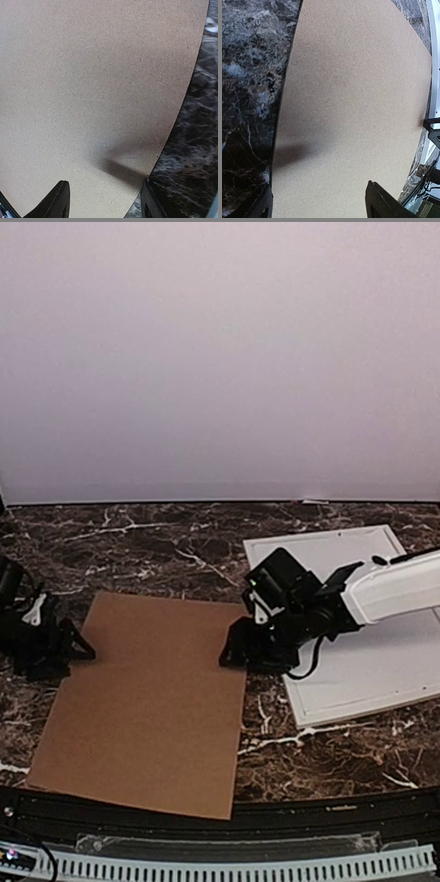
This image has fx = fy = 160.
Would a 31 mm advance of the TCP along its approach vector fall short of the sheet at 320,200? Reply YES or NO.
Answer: NO
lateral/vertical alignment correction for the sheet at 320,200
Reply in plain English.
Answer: Jog 1 mm right and 42 mm down.
